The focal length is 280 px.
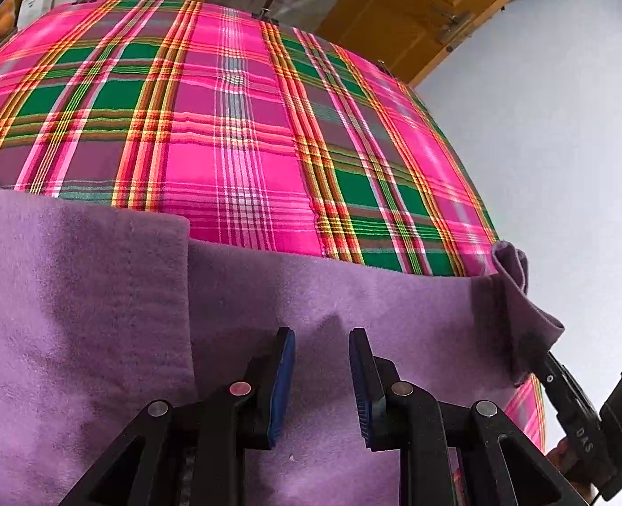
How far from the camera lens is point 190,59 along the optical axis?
0.200 metres

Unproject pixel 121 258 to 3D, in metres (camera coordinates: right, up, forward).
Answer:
(-0.063, -0.001, 0.076)

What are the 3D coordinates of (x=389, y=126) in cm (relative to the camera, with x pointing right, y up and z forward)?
(9.8, 16.3, 32.1)

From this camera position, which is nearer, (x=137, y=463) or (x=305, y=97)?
(x=137, y=463)

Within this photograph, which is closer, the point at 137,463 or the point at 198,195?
the point at 137,463

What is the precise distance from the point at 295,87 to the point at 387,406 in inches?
11.42

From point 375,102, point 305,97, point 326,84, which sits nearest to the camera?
point 305,97

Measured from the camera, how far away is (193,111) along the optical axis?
0.173 m

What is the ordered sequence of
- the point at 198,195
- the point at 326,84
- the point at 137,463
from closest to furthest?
the point at 137,463, the point at 198,195, the point at 326,84

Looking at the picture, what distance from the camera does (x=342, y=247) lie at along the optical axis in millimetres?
184

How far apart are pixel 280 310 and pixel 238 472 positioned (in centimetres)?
8.0

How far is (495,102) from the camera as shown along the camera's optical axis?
767 millimetres

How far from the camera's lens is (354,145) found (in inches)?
9.88

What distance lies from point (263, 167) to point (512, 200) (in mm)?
951

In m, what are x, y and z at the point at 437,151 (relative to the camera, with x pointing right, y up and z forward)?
(0.192, 0.157, 0.374)

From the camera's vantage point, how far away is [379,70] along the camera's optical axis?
454 mm

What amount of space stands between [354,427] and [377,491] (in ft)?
0.148

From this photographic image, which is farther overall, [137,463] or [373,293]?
[373,293]

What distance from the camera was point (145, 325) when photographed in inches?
3.03

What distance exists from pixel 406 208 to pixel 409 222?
0.017 metres

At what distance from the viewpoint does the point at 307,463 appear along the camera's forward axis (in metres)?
0.101

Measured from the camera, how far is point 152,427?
0.056 metres

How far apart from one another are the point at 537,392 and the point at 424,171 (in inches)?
13.67
